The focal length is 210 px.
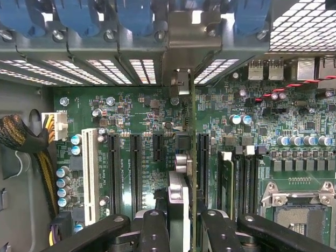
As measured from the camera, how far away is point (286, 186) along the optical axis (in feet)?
0.663

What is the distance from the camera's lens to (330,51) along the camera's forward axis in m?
0.158

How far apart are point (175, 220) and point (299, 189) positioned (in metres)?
0.151

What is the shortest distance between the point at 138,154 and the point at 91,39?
0.126 metres

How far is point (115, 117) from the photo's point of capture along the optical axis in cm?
19.5

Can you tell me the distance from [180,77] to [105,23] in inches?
2.01

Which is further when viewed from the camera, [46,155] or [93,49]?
[46,155]

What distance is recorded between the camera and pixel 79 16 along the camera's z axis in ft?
0.238

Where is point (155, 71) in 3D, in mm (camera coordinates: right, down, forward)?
(-8, -33, 130)

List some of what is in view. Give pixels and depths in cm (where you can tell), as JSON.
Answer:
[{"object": "gpu", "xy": [180, 195]}, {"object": "motherboard", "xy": [130, 110], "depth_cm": 19.5}]

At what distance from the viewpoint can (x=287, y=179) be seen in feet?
0.662

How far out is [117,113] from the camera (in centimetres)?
19.5

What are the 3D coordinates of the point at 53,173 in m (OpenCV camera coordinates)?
(-0.102, 0.043, 0.187)

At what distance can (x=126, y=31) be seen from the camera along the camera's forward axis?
8.4cm

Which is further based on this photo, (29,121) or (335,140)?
(335,140)

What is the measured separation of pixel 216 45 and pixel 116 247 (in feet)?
0.315

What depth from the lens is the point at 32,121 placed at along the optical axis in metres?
0.174

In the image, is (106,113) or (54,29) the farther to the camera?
(106,113)
